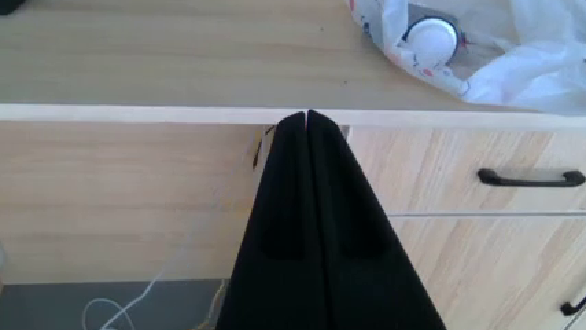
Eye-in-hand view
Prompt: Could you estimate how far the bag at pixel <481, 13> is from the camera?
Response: 0.626 metres

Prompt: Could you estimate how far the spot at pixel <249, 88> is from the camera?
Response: 0.428 metres

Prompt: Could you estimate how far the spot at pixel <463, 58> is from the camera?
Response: 0.528 metres

